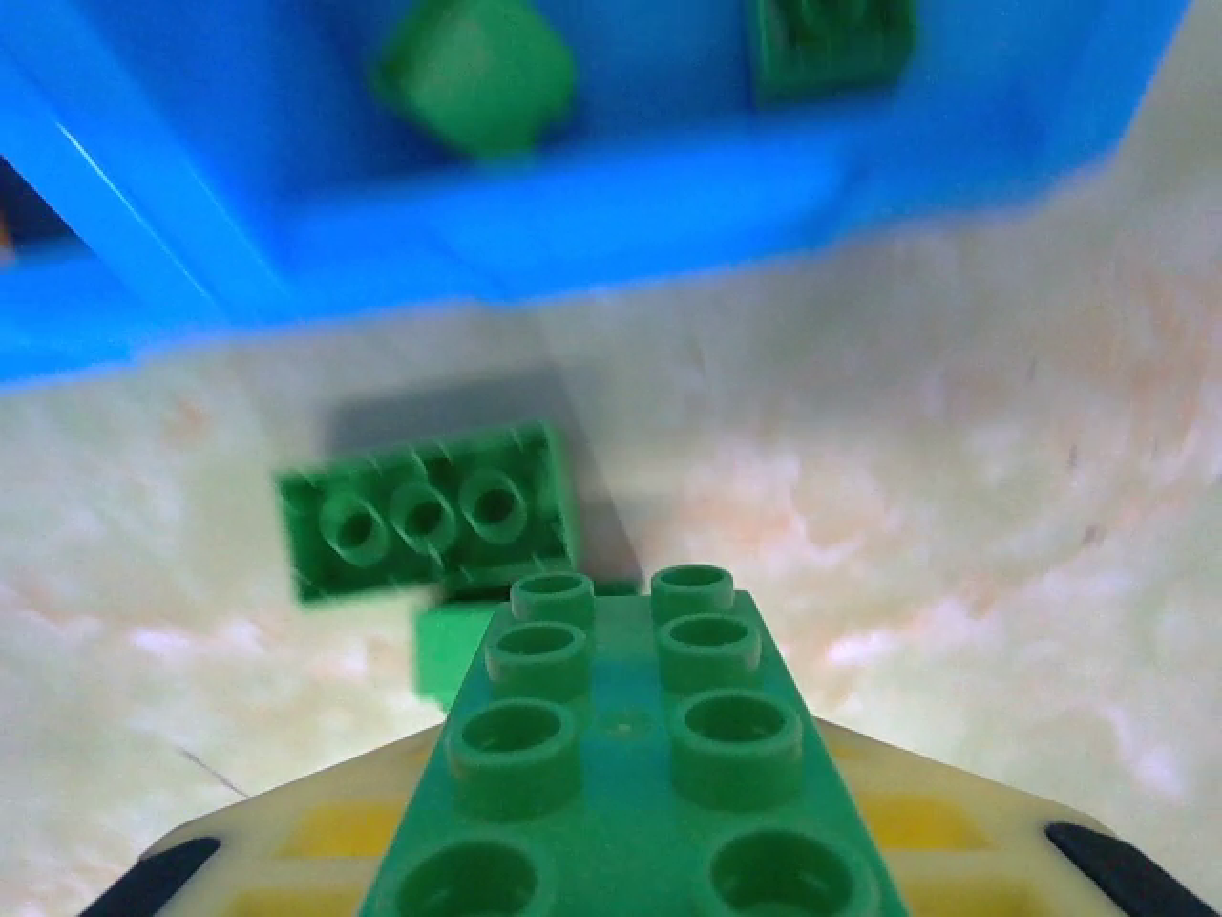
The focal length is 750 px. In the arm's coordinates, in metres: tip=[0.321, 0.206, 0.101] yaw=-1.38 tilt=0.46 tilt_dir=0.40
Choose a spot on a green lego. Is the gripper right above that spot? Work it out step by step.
Green lego: pixel (621, 746)
Spot straight below the gripper: (664, 613)
Gap right in the image ~ 0.002 m
Gap up in the image ~ 0.012 m, after correcting for the viewing angle (in raw pixels, the point is below the landing spot)
Image right, in the arm's axes = (cos(yaw), sin(yaw)) = (cos(-1.38), sin(-1.38)) = (0.190, -0.982)
Image up, in the arm's axes = (-sin(yaw), cos(yaw)) = (0.982, 0.190)
Move = gap right * image right + gap up * image up = 0.002 * (0.190, -0.982) + 0.012 * (0.982, 0.190) = (0.012, 0.000) m
Target = tip + move = (0.321, 0.206) + (0.012, 0.000) = (0.333, 0.206) m
Distance to move = sqrt(0.012**2 + 0.000**2) = 0.012 m
Lined up (within 0.02 m)? 0.012 < 0.02, so yes
